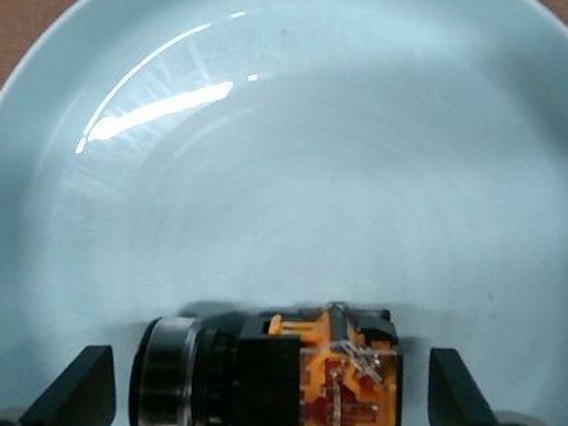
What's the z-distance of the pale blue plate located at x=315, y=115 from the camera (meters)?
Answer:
0.145m
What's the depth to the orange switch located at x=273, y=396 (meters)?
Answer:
0.133m
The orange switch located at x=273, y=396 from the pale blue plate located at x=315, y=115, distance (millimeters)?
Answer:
73mm
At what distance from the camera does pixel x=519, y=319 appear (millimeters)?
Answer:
148mm
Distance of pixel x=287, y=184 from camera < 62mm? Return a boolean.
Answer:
false
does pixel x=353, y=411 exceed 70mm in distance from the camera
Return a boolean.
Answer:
true
